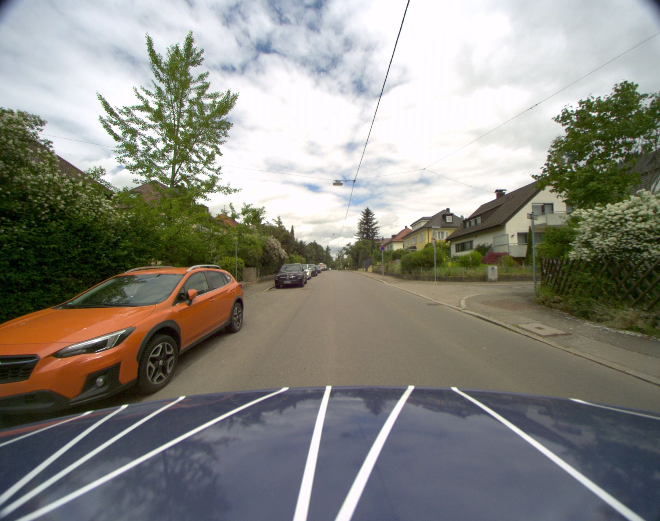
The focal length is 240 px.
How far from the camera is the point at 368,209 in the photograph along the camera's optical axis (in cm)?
7802

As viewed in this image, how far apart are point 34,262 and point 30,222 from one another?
0.79 m

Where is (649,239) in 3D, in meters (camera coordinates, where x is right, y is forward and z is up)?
(5.94, 4.54, 0.38)

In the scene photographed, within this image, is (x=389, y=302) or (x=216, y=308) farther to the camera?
(x=389, y=302)

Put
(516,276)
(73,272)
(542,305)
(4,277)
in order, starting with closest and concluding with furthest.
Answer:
1. (4,277)
2. (73,272)
3. (542,305)
4. (516,276)

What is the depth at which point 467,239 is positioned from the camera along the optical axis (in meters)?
29.7

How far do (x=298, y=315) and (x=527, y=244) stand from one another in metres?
24.9

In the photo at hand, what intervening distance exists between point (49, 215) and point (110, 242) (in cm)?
140

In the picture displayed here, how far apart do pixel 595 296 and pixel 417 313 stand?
14.2ft

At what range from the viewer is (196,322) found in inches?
159

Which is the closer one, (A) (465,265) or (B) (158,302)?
(B) (158,302)

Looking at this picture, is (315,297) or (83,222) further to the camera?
(315,297)

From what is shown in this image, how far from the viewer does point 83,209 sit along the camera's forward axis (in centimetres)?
567

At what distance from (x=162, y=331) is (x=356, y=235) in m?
75.9

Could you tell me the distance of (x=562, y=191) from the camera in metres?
8.37

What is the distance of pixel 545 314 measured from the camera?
6.91m

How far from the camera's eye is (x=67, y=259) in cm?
527

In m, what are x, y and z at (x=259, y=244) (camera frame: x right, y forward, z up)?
(-5.54, 19.17, 1.25)

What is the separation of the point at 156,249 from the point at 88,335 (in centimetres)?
679

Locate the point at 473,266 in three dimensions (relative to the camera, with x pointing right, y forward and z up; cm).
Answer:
(1067, 1819, -46)

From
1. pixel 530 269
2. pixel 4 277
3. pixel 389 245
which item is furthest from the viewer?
pixel 389 245

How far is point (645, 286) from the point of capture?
468cm

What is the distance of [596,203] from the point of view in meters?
6.84
